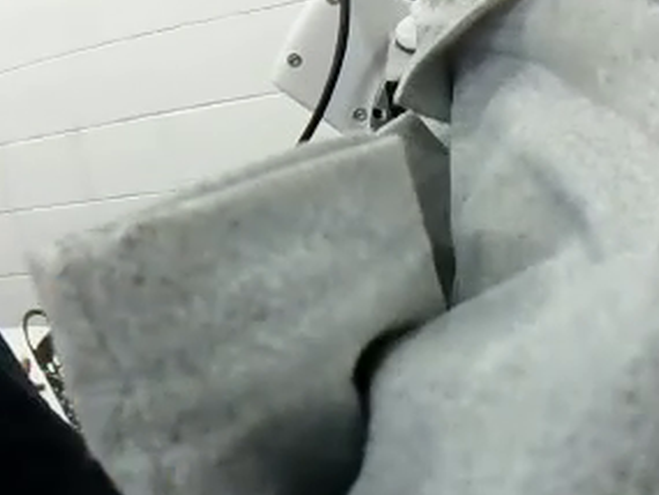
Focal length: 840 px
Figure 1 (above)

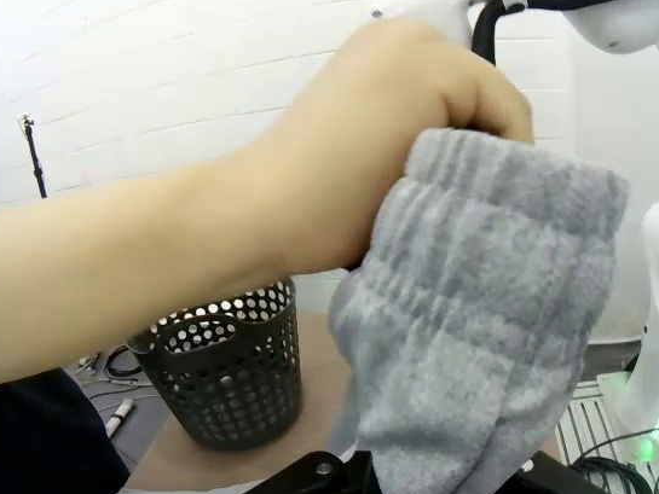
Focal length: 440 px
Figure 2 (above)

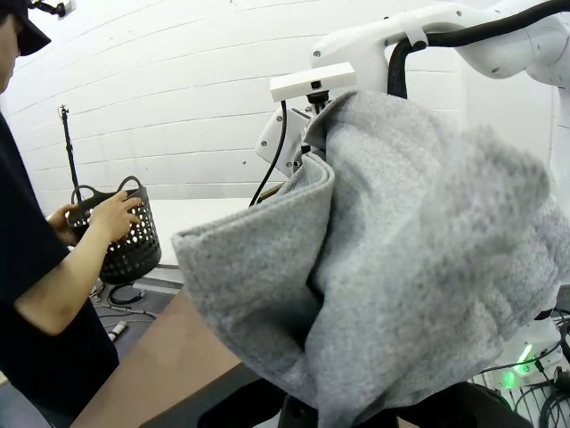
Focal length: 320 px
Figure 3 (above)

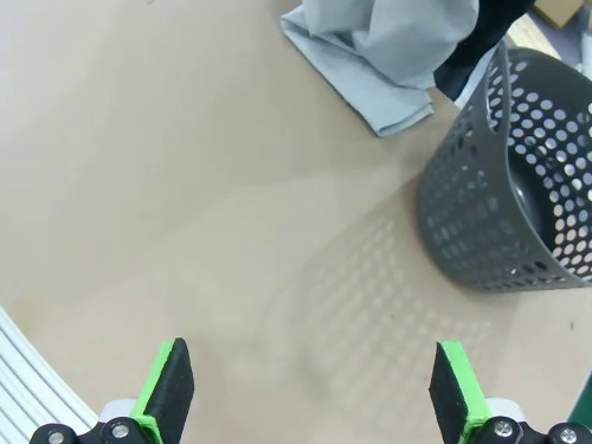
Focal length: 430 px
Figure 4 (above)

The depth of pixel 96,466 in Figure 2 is 0.50 meters.
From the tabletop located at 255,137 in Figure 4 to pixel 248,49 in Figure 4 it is 0.14 meters.
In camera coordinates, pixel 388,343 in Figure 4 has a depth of 0.45 meters.
